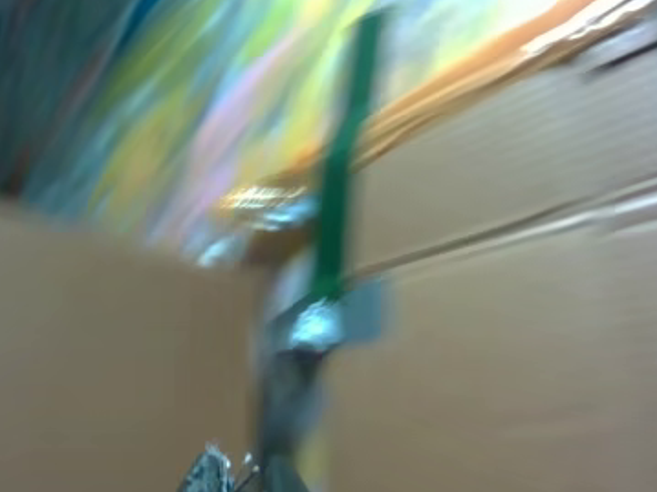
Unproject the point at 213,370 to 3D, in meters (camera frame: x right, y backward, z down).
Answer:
(-0.080, -0.401, 0.086)

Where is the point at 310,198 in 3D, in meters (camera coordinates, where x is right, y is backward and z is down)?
(-0.018, -0.548, -0.043)

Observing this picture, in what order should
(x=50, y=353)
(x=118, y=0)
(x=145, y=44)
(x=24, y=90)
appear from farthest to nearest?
1. (x=24, y=90)
2. (x=118, y=0)
3. (x=145, y=44)
4. (x=50, y=353)

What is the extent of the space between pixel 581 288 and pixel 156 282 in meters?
0.27

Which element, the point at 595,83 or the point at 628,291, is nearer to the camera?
the point at 628,291

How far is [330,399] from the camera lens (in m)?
0.47

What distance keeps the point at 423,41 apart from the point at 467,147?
0.403 ft

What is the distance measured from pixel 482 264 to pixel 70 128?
1122 mm

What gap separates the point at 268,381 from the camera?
43.7cm

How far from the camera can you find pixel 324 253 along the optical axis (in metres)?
0.52

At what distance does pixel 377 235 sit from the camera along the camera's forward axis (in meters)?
0.48

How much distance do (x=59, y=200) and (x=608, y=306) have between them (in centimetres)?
112.9

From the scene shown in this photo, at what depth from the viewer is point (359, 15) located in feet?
1.95

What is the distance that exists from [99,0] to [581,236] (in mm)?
1311

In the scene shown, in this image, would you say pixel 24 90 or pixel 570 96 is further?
pixel 24 90

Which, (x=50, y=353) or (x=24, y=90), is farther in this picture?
(x=24, y=90)

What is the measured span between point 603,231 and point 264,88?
1.411 feet

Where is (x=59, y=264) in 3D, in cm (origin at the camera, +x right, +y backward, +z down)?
(-16.7, -35.1, 1.1)

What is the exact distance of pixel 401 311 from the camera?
450mm

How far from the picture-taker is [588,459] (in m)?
0.34

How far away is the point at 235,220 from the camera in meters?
0.58

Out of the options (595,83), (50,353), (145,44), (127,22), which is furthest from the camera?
(127,22)

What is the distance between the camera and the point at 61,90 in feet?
4.62
